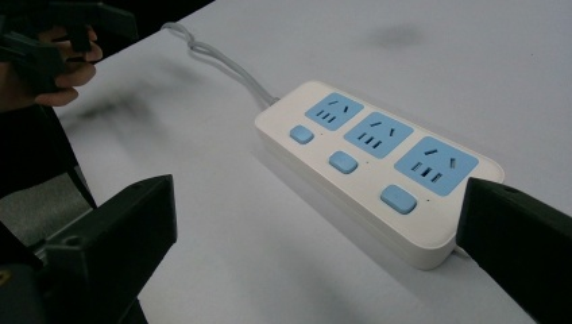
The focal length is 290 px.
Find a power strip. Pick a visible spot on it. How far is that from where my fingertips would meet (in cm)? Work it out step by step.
Where the fingertips would meet: at (308, 179), depth ≈ 11.2 cm
Power strip: at (391, 172), depth ≈ 17.3 cm
Forward = object depth - fingertip depth = 17.3 - 11.2 = 6.1 cm
Right of the fingertips ≈ 5.4 cm
Down from the fingertips ≈ 0.0 cm
Straight-line distance = √(forward² + right² + down²) = √(6.1² + 5.4² + 0.0²) = 8.1 cm
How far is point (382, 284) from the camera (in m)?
0.16
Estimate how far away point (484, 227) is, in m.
0.08
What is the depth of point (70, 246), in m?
0.06
